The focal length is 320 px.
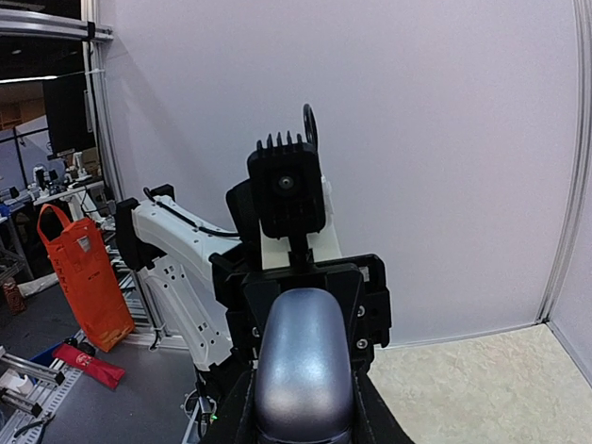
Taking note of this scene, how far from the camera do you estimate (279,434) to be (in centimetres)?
6.5

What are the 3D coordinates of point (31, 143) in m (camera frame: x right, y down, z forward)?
(-3.571, -1.048, 3.232)

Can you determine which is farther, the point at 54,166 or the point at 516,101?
the point at 54,166

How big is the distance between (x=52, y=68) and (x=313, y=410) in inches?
194.17

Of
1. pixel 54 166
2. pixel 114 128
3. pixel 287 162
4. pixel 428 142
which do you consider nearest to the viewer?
pixel 287 162

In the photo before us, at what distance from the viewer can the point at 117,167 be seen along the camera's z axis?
0.606 meters

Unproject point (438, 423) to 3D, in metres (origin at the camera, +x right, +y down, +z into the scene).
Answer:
(0.256, 0.363, 0.461)

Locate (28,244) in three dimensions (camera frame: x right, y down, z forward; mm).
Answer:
(-3213, 276, 2935)

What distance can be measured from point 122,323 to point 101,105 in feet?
1.772

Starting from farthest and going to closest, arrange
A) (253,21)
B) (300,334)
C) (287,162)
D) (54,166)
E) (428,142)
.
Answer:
(54,166) → (428,142) → (253,21) → (287,162) → (300,334)

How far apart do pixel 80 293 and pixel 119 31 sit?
587 mm

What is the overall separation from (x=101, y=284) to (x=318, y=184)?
0.727 metres

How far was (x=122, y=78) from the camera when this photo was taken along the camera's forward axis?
1.773 ft

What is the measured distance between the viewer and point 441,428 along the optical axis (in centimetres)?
45.1

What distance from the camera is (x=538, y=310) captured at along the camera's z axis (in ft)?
2.192

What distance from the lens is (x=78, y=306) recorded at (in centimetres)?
64.1

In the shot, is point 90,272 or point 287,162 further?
point 90,272

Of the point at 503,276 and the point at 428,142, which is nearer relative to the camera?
the point at 428,142

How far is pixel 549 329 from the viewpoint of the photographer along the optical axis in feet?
1.967

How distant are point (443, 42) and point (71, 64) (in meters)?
4.470

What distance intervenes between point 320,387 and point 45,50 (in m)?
4.896

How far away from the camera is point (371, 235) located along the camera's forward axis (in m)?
0.622

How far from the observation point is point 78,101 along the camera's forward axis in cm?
62.0
